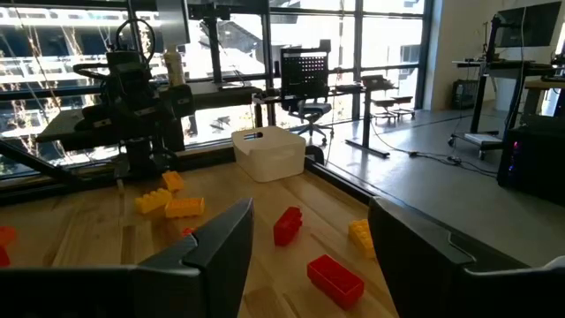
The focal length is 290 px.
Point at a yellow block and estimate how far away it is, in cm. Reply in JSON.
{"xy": [359, 232], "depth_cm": 41.9}
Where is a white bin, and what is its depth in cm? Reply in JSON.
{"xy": [269, 148], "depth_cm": 62.6}
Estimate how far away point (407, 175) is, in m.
2.70
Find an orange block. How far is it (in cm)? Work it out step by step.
Location: (183, 208)
Opposite edges: (165, 208), (204, 207)
Span in pixels = √((204 - 165)² + (208 - 207)²) = 39 px
Physical span ≈ 6.8 cm
Distance from the camera = focal length × physical span / span in pixels = 290 × 6.8 / 39 = 50.6 cm
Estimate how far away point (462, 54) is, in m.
4.61
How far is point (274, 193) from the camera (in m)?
0.59
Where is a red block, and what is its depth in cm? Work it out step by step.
Location: (330, 276)
Opposite edges: (313, 261), (357, 299)
Span in pixels = √((357 - 313)² + (299 - 261)²) = 58 px
Physical span ≈ 6.6 cm
Distance from the camera = focal length × physical span / span in pixels = 290 × 6.6 / 58 = 33.0 cm
